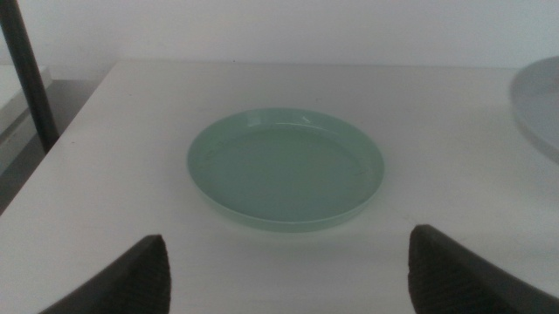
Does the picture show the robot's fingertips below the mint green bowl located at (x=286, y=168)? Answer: yep
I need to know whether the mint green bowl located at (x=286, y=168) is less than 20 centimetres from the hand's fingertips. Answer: nope
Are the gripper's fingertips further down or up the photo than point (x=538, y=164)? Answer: down
